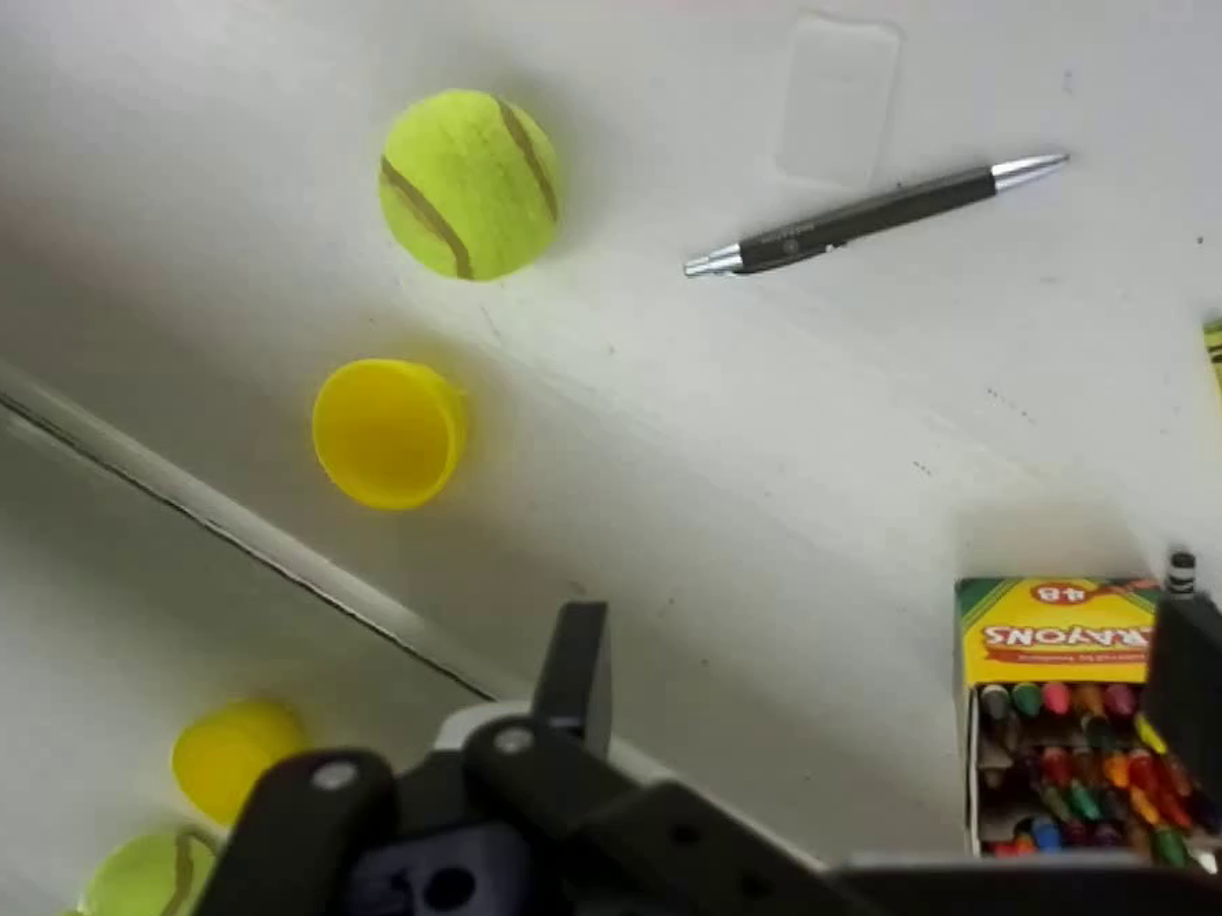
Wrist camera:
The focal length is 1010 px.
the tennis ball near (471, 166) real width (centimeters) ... 5.9
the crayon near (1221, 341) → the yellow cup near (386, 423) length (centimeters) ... 30.9
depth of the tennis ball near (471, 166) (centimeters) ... 32.4
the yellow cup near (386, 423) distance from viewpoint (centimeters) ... 40.4
